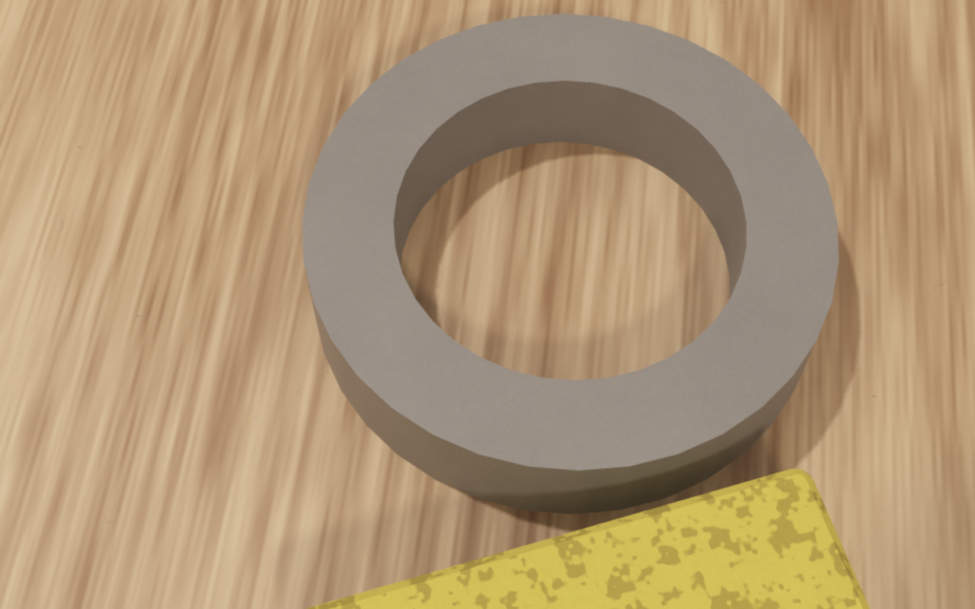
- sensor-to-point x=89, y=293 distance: 13 inches
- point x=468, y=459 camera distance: 11 inches
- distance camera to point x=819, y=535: 11 inches
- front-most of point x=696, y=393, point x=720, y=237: point x=696, y=393
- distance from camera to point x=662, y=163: 13 inches
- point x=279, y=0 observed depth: 15 inches
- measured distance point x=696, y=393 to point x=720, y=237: 2 inches
